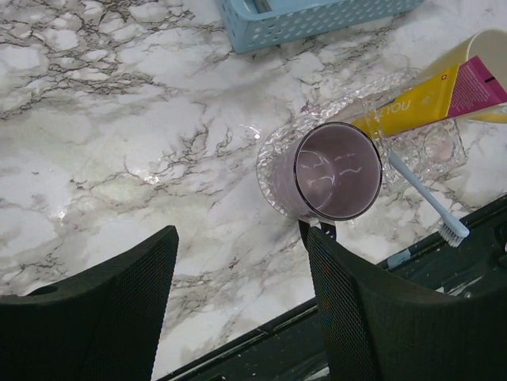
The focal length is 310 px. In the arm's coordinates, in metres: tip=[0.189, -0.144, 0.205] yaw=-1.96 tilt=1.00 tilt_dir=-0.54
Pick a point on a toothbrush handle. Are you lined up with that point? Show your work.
Toothbrush handle: pixel (394, 160)
Going straight down, the gripper lands at: (208, 231)
Offset right in the image ≈ 0.181 m
Offset up in the image ≈ 0.071 m
Image right, in the arm's axes = (cos(yaw), sin(yaw)) = (cos(-1.96), sin(-1.96)) = (-0.379, -0.925)
Image up, in the arm's axes = (-sin(yaw), cos(yaw)) = (0.925, -0.379)
Move = offset right * image right + offset up * image up = 0.181 * (-0.379, -0.925) + 0.071 * (0.925, -0.379) = (-0.003, -0.194) m
Target = tip + move = (0.189, -0.144) + (-0.003, -0.194) = (0.186, -0.338) m
Distance to move = sqrt((-0.003)^2 + (-0.194)^2) = 0.194 m
Lined up (within 0.02 m)? 0.194 >= 0.02, so no
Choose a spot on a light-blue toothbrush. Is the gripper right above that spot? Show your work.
Light-blue toothbrush: pixel (453, 230)
Going straight down, the gripper lands at: (208, 231)
Offset right in the image ≈ 0.177 m
Offset up in the image ≈ 0.000 m
Image right, in the arm's axes = (cos(yaw), sin(yaw)) = (cos(-1.96), sin(-1.96)) = (-0.379, -0.925)
Image up, in the arm's axes = (-sin(yaw), cos(yaw)) = (0.925, -0.379)
Move = offset right * image right + offset up * image up = 0.177 * (-0.379, -0.925) + 0.000 * (0.925, -0.379) = (-0.067, -0.164) m
Target = tip + move = (0.189, -0.144) + (-0.067, -0.164) = (0.122, -0.308) m
Distance to move = sqrt((-0.067)^2 + (-0.164)^2) = 0.177 m
Lined up (within 0.02 m)? 0.177 >= 0.02, so no
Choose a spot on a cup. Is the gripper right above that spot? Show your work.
Cup: pixel (326, 178)
Going straight down, the gripper lands at: (208, 231)
Offset right in the image ≈ 0.134 m
Offset up in the image ≈ 0.060 m
Image right, in the arm's axes = (cos(yaw), sin(yaw)) = (cos(-1.96), sin(-1.96)) = (-0.379, -0.925)
Image up, in the arm's axes = (-sin(yaw), cos(yaw)) = (0.925, -0.379)
Move = offset right * image right + offset up * image up = 0.134 * (-0.379, -0.925) + 0.060 * (0.925, -0.379) = (0.005, -0.147) m
Target = tip + move = (0.189, -0.144) + (0.005, -0.147) = (0.194, -0.291) m
Distance to move = sqrt(0.005^2 + (-0.147)^2) = 0.147 m
Lined up (within 0.02 m)? 0.147 >= 0.02, so no
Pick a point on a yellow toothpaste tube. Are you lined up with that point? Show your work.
Yellow toothpaste tube: pixel (421, 106)
Going straight down, the gripper lands at: (208, 231)
Offset right in the image ≈ 0.162 m
Offset up in the image ≈ 0.102 m
Image right, in the arm's axes = (cos(yaw), sin(yaw)) = (cos(-1.96), sin(-1.96)) = (-0.379, -0.925)
Image up, in the arm's axes = (-sin(yaw), cos(yaw)) = (0.925, -0.379)
Move = offset right * image right + offset up * image up = 0.162 * (-0.379, -0.925) + 0.102 * (0.925, -0.379) = (0.033, -0.189) m
Target = tip + move = (0.189, -0.144) + (0.033, -0.189) = (0.222, -0.333) m
Distance to move = sqrt(0.033^2 + (-0.189)^2) = 0.192 m
Lined up (within 0.02 m)? 0.192 >= 0.02, so no
